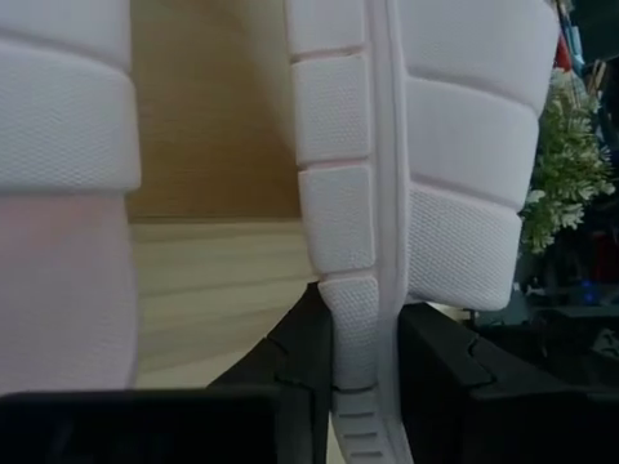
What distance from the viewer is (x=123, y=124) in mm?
88

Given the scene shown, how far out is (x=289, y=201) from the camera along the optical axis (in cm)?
38.8

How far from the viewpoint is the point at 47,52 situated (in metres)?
0.074

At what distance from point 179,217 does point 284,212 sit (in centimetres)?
10.5

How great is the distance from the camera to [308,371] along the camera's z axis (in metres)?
0.062

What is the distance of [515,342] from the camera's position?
561 mm

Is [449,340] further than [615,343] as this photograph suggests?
No

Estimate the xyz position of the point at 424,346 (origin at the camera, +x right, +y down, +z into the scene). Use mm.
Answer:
(21, 20, 74)

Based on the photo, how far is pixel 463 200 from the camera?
9.5 centimetres

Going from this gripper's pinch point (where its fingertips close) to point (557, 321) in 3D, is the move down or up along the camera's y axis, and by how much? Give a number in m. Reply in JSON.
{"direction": "down", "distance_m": 0.099}

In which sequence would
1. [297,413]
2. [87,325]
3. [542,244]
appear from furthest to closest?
[542,244]
[87,325]
[297,413]

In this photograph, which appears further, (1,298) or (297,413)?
(1,298)

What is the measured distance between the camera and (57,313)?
9.0 centimetres

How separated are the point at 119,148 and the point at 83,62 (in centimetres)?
1.7

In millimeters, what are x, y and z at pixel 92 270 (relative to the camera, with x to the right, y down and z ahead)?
(-49, 9, 94)

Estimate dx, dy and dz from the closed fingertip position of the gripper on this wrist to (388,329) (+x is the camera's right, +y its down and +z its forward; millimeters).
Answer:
(4, 1, -18)

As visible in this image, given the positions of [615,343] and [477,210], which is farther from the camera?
[615,343]

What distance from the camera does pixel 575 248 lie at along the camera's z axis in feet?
11.992

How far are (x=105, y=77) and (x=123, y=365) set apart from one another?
0.065m

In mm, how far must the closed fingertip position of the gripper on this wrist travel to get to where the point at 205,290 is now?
220

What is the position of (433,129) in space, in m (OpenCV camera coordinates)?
(0.028, -0.023, 0.092)

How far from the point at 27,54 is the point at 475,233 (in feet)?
0.310

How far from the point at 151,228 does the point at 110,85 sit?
0.218 m

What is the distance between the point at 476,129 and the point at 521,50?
0.021 m

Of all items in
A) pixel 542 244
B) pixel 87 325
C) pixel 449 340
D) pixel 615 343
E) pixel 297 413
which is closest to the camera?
pixel 297 413

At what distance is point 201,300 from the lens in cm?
30.6

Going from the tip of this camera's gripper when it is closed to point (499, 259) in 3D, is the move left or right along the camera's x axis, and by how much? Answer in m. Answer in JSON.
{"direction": "right", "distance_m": 0.032}
